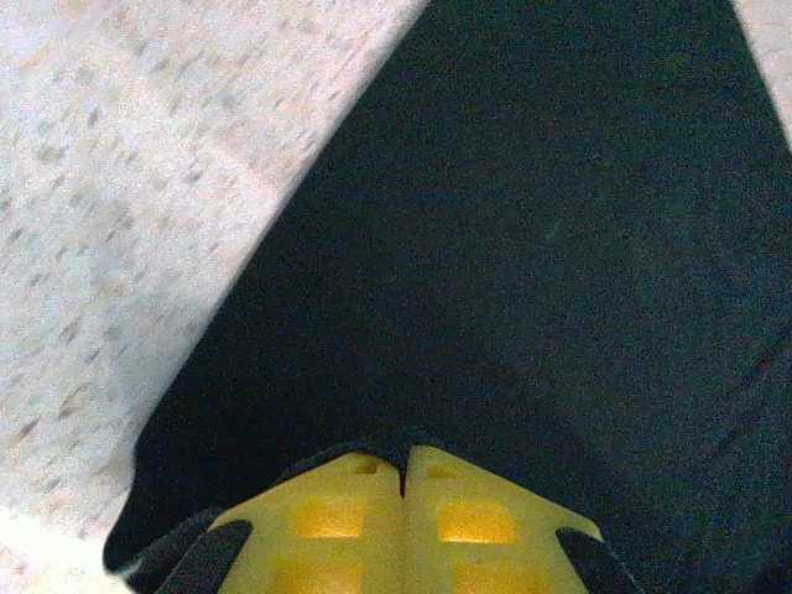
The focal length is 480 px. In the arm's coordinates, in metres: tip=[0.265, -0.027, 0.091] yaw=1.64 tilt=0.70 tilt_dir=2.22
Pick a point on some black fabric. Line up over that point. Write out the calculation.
Black fabric: pixel (526, 262)
Spot straight below the gripper: (260, 375)
Error right in the image: about 0.127 m
Error up in the image: about 0.034 m
Image right, in the arm's axes = (cos(yaw), sin(yaw)) = (cos(1.64), sin(1.64)) = (-0.069, 0.998)
Image up, in the arm's axes = (-sin(yaw), cos(yaw)) = (-0.998, -0.069)
Move = error right * image right + error up * image up = 0.127 * (-0.069, 0.998) + 0.034 * (-0.998, -0.069) = (-0.043, 0.124) m
Goal = tip + move = (0.265, -0.027) + (-0.043, 0.124) = (0.222, 0.097) m
Length of the move = sqrt((-0.043)^2 + 0.124^2) = 0.131 m
Lined up to begin with (within 0.02 m)? 0.131 >= 0.02, so no
